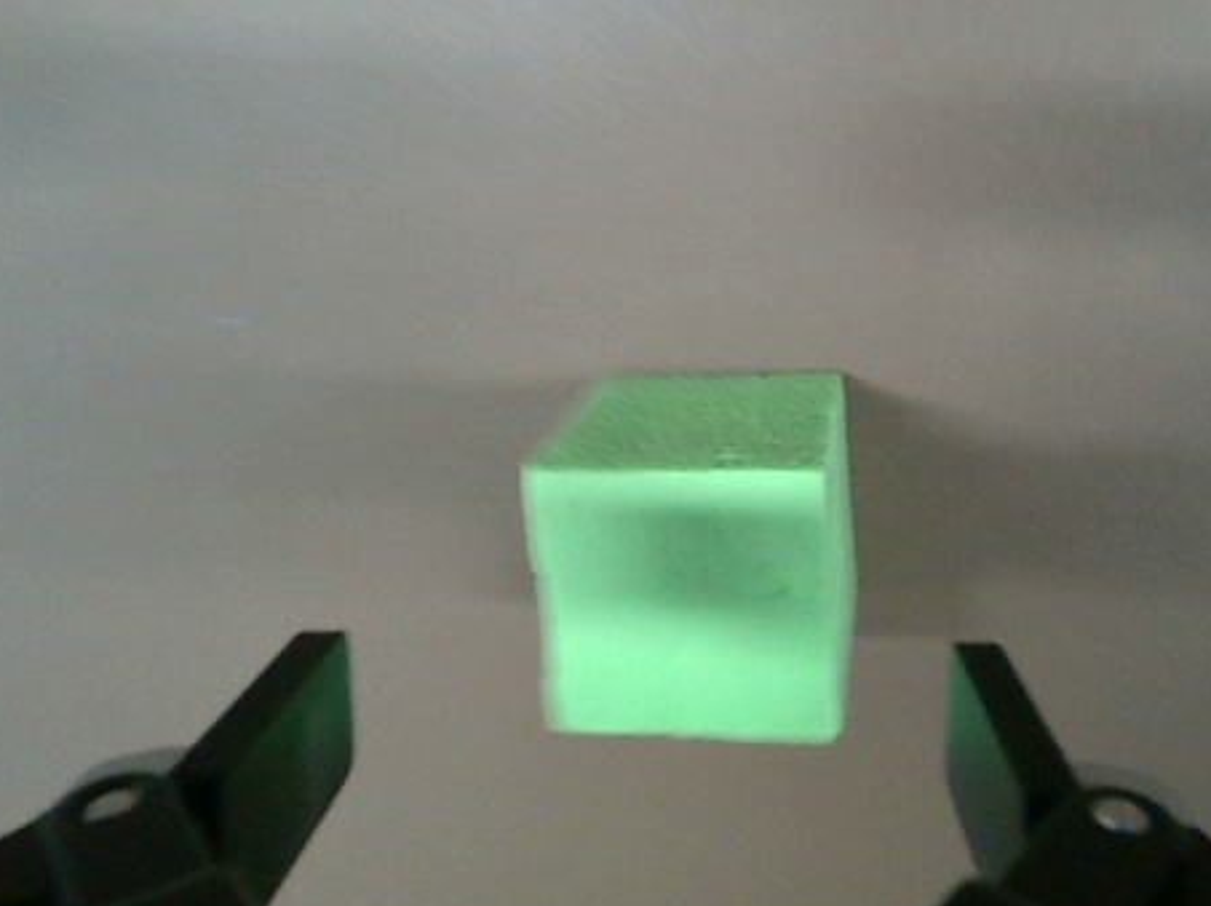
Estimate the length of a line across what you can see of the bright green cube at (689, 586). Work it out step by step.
Physical span ≈ 8.1 cm
Edges: (689, 378), (689, 736)
Span in pixels = 736 − 378 = 358 px
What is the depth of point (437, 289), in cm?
26.5
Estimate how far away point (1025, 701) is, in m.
0.131
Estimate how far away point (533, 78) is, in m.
0.249
